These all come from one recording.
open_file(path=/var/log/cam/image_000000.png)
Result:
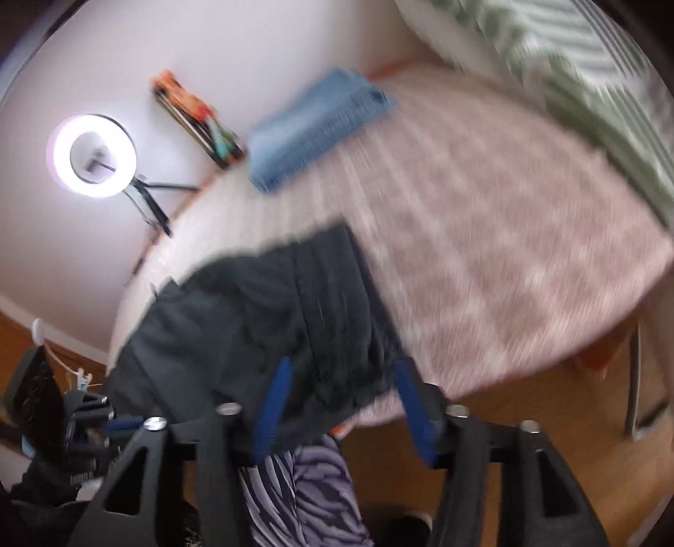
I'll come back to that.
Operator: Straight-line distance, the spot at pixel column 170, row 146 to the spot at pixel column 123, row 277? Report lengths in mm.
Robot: 654 mm
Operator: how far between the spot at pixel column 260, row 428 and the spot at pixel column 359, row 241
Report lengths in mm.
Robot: 205 mm
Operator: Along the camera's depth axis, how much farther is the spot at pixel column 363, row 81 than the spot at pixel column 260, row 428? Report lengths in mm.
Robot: 253 mm
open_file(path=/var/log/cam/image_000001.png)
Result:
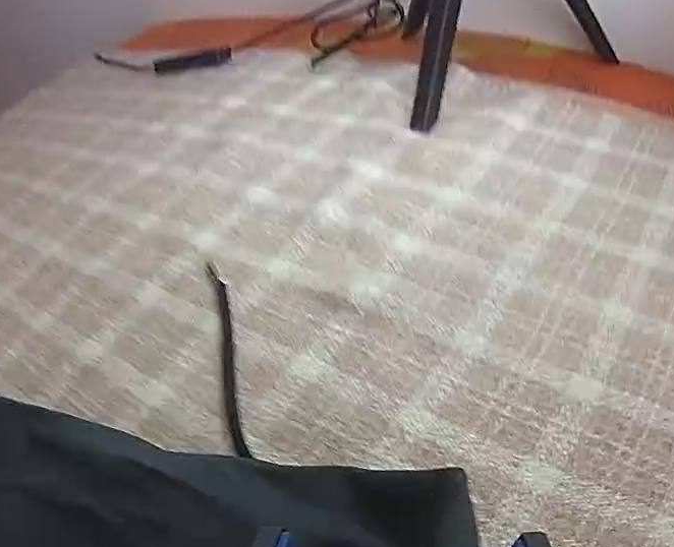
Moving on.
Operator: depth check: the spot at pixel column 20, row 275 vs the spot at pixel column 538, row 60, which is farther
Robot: The spot at pixel column 538, row 60
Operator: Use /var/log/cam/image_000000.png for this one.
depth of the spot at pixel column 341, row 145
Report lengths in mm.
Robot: 342 mm
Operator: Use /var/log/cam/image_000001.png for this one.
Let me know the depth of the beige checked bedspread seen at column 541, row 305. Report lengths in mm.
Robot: 240 mm
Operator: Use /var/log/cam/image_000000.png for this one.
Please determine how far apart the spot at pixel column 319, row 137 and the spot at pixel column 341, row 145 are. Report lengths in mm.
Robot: 35 mm
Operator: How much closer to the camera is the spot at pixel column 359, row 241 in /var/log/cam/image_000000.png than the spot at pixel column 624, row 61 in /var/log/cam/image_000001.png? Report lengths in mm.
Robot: 148 mm
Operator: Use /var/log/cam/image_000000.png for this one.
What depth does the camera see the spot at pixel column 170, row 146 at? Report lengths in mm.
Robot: 507 mm
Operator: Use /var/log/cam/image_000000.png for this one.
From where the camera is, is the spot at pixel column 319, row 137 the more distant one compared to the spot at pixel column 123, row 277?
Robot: No
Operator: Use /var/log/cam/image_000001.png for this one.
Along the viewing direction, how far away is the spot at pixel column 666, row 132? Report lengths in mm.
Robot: 323 mm
